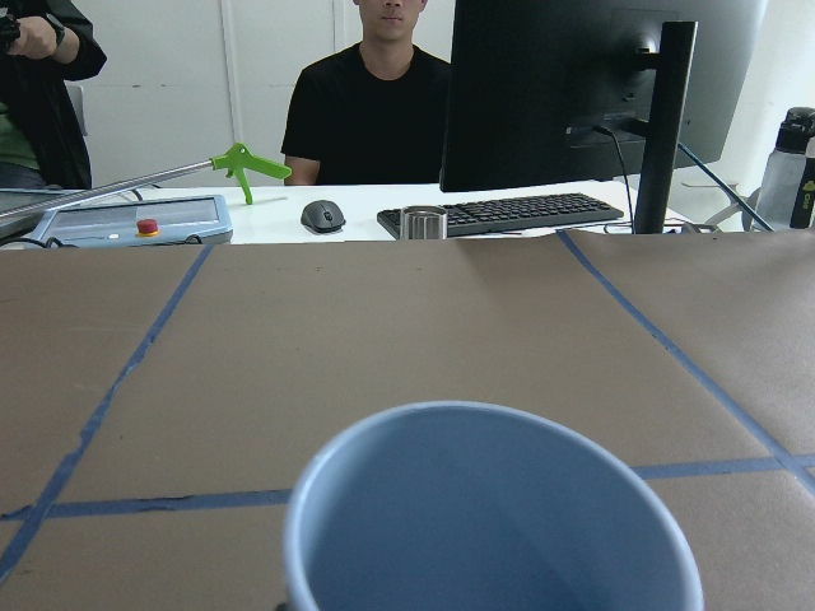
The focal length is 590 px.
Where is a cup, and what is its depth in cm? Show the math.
Position in the image: (420, 222)
Opposite edges: (400, 222), (446, 222)
Size in the image = 446 - 400 = 46 px
True size ≈ 5.6 cm
Distance from the camera = focal length · true size / size in the image = 590 · 5.6 / 46 = 71.8 cm
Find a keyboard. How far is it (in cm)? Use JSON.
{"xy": [567, 209], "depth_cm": 108.9}
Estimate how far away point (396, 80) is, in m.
1.449
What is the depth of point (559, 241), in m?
0.670
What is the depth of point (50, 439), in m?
0.344
